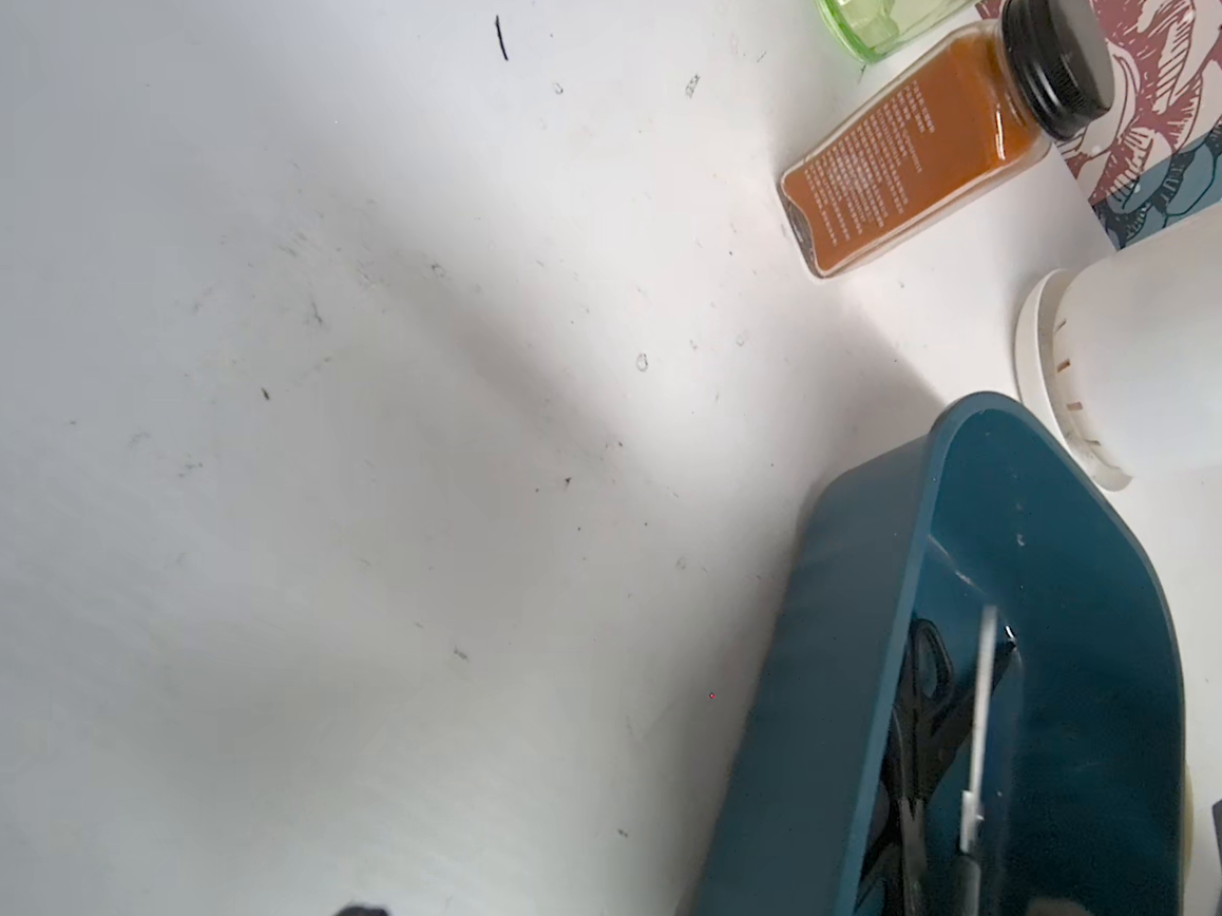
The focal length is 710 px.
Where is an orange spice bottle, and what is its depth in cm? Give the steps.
Position in the image: (1009, 88)
Endpoints: (908, 70), (984, 189)
Span in the image = sqrt((984 - 908)^2 + (189 - 70)^2) = 141 px
Real span ≈ 4.4 cm
Depth = focal length * real span / span in the image = 710 * 4.4 / 141 = 22.2 cm
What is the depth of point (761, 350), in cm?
25.8
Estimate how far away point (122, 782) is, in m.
0.132
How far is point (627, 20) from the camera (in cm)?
24.6
